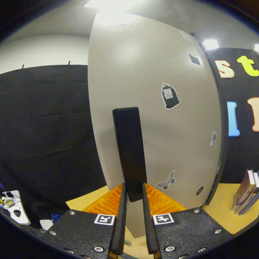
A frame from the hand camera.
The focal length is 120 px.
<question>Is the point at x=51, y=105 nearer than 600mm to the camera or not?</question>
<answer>nope</answer>
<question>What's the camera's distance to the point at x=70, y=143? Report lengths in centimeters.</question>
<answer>96.0cm</answer>
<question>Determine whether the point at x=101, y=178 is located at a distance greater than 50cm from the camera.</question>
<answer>yep</answer>
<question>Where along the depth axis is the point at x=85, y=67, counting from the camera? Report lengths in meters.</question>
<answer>1.082m</answer>
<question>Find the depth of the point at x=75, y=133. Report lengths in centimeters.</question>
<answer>100.2cm</answer>
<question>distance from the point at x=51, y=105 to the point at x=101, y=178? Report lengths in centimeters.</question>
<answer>94.6cm</answer>
